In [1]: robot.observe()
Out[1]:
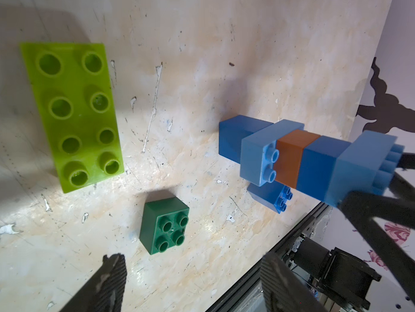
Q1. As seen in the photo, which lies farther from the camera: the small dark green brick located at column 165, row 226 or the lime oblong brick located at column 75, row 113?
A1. the small dark green brick

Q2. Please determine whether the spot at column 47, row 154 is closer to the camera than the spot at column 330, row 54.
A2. yep

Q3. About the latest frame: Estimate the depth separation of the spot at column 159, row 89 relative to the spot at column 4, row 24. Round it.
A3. 2 in

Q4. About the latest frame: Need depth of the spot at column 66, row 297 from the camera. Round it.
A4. 5 in

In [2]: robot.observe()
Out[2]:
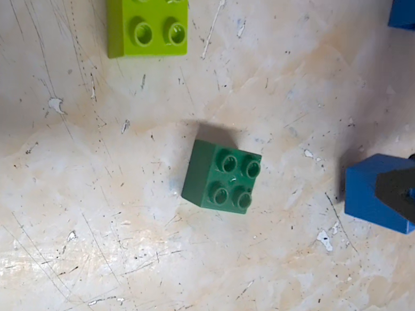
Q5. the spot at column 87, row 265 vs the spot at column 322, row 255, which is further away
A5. the spot at column 322, row 255

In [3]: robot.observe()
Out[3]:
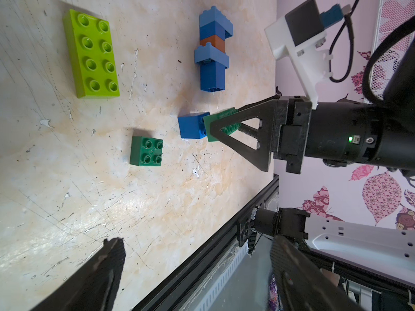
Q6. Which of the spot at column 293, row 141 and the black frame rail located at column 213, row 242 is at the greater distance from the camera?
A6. the black frame rail located at column 213, row 242

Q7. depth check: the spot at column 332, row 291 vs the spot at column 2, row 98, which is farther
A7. the spot at column 2, row 98

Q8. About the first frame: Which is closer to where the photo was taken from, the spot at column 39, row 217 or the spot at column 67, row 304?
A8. the spot at column 67, row 304

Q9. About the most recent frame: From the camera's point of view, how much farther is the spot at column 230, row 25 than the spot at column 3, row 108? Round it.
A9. 8 in

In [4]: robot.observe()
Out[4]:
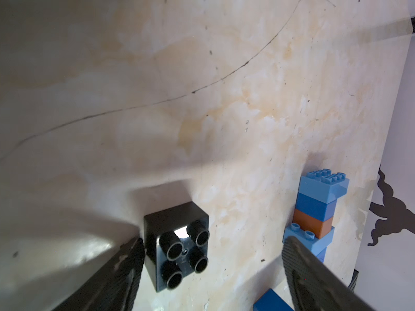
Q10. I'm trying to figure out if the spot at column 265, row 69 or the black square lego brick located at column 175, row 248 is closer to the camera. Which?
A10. the black square lego brick located at column 175, row 248

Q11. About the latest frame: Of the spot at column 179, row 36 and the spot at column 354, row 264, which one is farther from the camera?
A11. the spot at column 354, row 264

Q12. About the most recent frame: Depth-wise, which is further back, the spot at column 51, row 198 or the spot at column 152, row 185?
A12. the spot at column 152, row 185

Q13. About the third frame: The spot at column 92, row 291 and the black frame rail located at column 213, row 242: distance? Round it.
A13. 13 in

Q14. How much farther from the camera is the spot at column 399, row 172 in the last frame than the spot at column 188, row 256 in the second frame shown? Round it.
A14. 12 in

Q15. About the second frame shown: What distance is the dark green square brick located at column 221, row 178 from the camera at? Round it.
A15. 8 in

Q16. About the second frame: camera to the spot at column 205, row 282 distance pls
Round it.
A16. 9 in

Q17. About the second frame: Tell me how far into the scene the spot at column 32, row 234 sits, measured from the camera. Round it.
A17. 6 in

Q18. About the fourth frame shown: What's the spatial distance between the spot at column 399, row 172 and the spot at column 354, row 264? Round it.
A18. 13 in

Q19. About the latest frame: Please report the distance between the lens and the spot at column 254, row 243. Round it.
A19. 7 in

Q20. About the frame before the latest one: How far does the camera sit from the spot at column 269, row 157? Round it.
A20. 7 in

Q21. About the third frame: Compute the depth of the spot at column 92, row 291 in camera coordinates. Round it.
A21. 3 in

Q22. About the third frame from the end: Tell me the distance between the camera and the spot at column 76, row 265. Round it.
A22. 7 in

